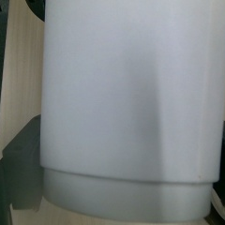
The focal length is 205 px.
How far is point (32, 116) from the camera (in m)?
0.21
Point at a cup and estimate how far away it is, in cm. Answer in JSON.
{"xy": [130, 94], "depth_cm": 6.3}
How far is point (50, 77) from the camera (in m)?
0.07
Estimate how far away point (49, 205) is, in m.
0.20
